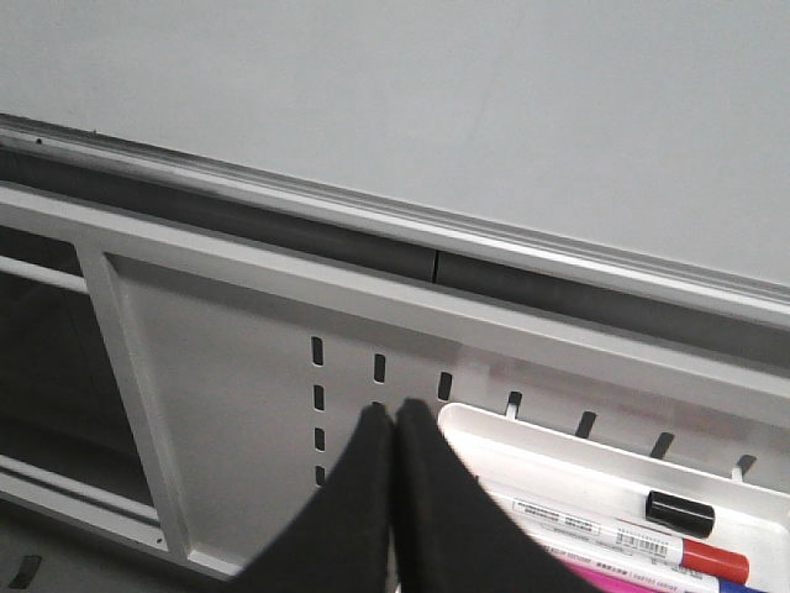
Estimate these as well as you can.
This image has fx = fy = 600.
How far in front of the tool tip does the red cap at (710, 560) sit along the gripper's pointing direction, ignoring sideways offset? 133 millimetres
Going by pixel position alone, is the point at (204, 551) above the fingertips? no
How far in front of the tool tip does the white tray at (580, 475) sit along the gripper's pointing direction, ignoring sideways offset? 181 millimetres
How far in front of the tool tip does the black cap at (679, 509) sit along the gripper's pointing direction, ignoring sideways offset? 158 millimetres
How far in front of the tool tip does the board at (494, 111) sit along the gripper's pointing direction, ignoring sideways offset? 154 millimetres
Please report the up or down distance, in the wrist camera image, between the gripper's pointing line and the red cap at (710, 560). down by 162 millimetres
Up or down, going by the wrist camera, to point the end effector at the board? up
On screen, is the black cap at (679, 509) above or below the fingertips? below
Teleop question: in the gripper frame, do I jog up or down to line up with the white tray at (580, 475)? down
